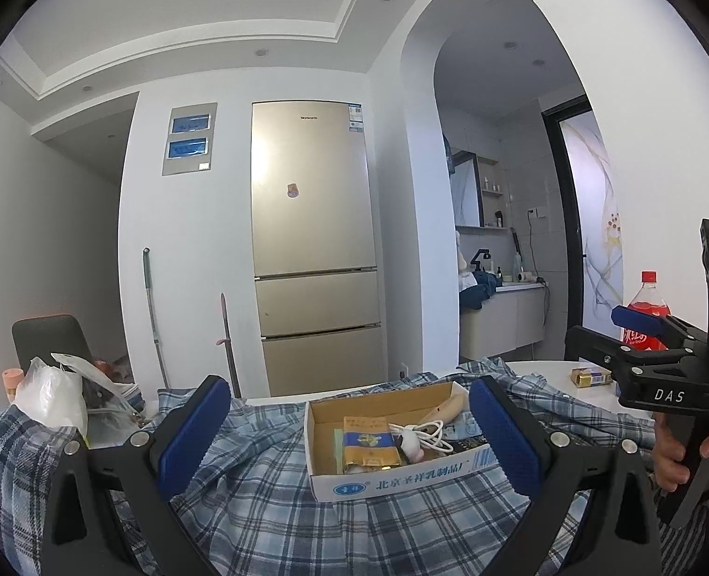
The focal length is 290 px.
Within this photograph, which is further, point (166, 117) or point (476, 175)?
point (476, 175)

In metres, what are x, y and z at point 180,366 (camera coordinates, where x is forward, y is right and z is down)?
(1.468, -1.054, 0.473)

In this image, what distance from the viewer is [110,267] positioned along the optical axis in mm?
2563

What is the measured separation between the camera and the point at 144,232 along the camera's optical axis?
1380mm

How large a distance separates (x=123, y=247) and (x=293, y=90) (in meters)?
1.520

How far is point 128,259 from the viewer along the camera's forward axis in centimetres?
135.3

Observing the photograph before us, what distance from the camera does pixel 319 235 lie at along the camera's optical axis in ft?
3.906

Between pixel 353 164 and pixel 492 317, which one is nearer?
pixel 353 164

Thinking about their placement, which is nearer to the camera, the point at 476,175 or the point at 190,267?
the point at 190,267

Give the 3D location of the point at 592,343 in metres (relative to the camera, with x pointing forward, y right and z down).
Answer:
(0.131, 0.150, 0.033)

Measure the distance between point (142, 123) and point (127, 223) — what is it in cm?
71.9

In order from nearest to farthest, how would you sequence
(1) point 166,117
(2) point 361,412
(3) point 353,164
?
(2) point 361,412 < (3) point 353,164 < (1) point 166,117

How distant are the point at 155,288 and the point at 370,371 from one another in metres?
1.328

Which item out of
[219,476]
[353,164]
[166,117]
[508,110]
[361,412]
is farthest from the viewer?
[508,110]

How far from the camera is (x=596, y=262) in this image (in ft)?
4.775

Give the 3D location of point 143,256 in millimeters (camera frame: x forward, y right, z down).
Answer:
(1375, -1262, -198)

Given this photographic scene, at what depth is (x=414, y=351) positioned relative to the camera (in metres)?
1.536

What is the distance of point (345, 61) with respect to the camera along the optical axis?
1.599 m

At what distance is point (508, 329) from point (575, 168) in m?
1.305

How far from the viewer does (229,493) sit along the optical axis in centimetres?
23.2

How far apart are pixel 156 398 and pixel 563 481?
6.555 ft

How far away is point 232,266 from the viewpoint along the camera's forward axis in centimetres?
155.6

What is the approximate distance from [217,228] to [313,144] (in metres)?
0.771
